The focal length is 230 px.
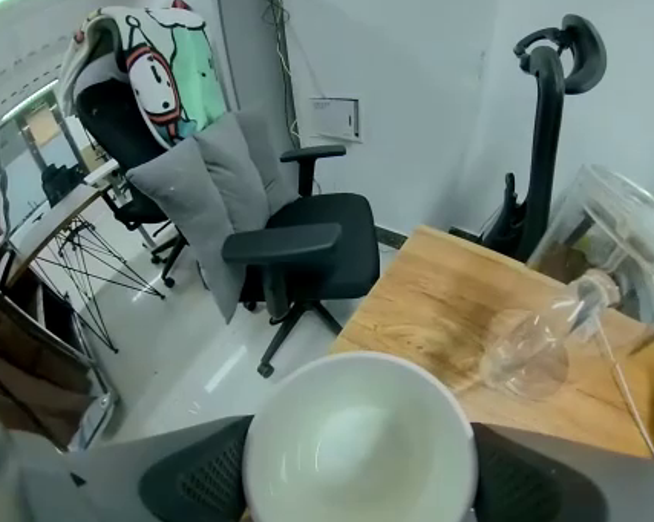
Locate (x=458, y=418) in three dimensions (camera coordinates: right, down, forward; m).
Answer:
(0.045, 0.054, 0.060)

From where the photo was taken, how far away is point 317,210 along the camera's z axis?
2.728ft

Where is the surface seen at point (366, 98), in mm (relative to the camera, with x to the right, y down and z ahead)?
(157, -747, 973)

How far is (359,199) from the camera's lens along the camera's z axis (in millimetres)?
863

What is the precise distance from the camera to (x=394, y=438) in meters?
0.071

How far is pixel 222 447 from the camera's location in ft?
0.194

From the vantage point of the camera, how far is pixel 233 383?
2.921ft

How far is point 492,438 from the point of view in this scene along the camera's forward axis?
0.161 feet

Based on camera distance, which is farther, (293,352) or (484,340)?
(293,352)

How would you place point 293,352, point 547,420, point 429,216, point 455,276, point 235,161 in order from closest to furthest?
point 547,420, point 455,276, point 235,161, point 293,352, point 429,216

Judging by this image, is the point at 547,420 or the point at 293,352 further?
the point at 293,352

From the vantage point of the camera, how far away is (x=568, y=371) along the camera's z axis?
12.7 cm

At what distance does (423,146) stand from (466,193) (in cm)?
33.5

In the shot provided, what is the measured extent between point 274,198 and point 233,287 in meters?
0.385

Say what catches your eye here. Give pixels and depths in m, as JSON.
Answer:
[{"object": "white cup", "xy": [359, 460], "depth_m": 0.070}, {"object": "counter", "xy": [425, 300], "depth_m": 0.208}]

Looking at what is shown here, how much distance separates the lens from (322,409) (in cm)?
8.3

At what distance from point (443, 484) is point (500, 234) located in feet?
2.320

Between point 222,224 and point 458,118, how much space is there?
3.107 ft
